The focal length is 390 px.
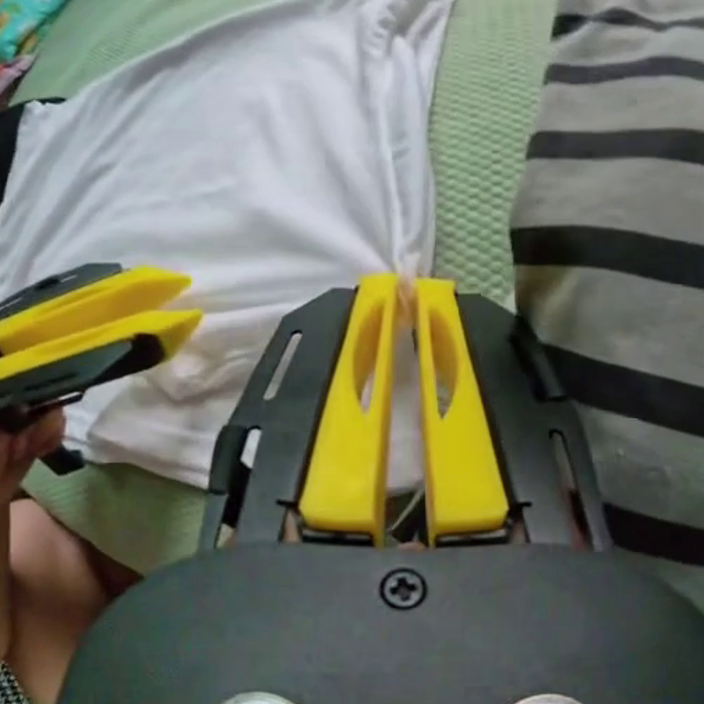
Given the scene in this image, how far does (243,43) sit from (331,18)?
0.310ft

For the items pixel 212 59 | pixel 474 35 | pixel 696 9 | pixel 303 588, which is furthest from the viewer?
pixel 212 59

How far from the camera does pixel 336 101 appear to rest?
0.814 feet

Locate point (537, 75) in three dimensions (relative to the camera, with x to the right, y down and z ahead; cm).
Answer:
(12.2, -18.5, 19.9)

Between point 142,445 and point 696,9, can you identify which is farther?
point 142,445

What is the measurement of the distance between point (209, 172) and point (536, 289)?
276 mm

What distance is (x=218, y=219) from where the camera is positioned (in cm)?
27.3

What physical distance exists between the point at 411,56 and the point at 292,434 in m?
0.273

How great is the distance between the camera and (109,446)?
26.6 cm

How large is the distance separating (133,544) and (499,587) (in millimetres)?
337

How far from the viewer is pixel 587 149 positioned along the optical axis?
0.098 metres

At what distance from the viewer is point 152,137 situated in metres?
0.318

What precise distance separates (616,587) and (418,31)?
1.120ft

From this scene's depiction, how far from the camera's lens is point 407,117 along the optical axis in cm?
21.5

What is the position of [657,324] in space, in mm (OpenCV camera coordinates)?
(78, -5, 81)

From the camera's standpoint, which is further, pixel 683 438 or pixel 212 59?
pixel 212 59

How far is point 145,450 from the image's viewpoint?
257 mm

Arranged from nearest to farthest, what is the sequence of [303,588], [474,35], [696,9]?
[303,588], [696,9], [474,35]

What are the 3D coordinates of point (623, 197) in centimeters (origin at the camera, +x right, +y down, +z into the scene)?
(7.9, -4.3, 8.9)

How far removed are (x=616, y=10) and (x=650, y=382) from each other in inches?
6.10

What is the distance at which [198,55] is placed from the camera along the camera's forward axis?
1.042ft

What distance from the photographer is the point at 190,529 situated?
0.839ft
